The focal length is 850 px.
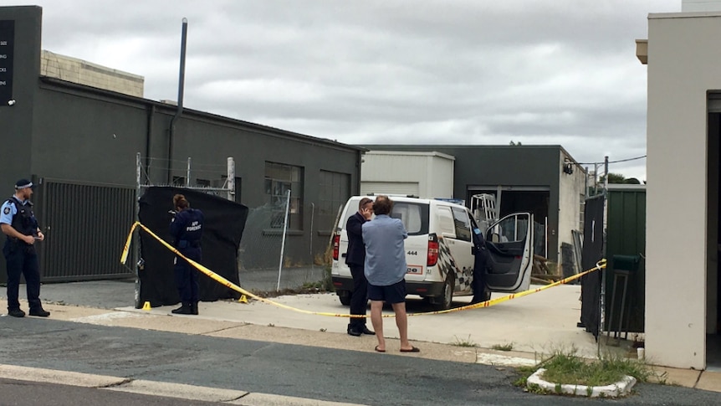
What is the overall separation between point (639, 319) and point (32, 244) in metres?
7.95

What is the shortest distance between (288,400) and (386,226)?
306cm

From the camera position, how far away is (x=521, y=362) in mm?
9188

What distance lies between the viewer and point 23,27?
632 inches

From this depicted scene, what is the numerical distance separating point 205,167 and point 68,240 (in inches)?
199

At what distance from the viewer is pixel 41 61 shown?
58.8 ft

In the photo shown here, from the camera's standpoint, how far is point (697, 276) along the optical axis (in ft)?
29.7

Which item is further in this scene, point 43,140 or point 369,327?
point 43,140

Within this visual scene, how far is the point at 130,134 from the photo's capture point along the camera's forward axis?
60.7 ft

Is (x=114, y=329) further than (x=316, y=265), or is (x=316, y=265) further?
(x=316, y=265)

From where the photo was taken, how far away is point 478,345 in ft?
34.0

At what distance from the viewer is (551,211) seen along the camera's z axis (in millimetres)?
33250

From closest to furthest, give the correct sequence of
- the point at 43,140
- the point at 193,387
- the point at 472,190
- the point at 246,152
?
the point at 193,387
the point at 43,140
the point at 246,152
the point at 472,190

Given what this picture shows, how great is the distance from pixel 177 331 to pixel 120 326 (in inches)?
33.6

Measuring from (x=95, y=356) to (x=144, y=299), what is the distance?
3.89 meters

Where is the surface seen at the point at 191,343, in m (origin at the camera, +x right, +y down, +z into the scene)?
(-1.92, 1.59, 9.57)

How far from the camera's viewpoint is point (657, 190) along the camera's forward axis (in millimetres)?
9195

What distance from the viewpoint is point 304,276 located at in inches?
727

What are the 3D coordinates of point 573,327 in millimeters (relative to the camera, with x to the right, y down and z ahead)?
(3179, 1861, 12633)

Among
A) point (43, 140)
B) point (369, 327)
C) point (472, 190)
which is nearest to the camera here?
point (369, 327)

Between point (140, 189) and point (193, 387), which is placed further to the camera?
point (140, 189)

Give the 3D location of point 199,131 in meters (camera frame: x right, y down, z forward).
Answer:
(-3.93, -1.74, 20.67)

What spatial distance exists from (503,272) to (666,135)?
19.0 ft
